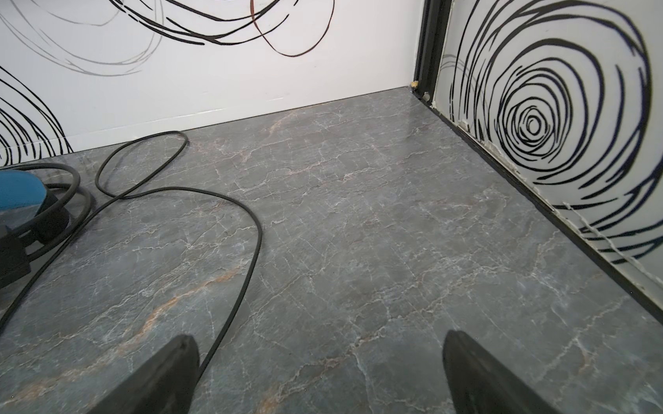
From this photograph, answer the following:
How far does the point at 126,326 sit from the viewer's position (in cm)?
20.0

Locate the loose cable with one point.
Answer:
(260, 240)

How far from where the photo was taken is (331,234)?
9.70 inches

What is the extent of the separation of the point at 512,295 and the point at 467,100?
0.995 feet

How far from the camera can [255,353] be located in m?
0.18

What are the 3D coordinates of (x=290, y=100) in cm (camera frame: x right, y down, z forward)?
(-7.4, -17.5, 45.0)

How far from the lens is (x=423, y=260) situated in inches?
8.74

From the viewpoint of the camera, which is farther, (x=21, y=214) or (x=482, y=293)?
(x=21, y=214)

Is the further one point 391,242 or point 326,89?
point 326,89

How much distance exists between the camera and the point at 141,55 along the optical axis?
36.6 centimetres

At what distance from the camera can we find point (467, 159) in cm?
30.3

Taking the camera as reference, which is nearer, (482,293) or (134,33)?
(482,293)

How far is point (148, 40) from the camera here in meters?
0.36

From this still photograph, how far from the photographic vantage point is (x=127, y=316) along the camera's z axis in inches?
8.07

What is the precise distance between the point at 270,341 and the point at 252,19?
1.304 ft

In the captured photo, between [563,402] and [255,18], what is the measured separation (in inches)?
18.99

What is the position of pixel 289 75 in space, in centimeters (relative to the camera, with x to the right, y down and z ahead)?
(-7.1, -20.5, 42.7)

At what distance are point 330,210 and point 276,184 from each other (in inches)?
3.04
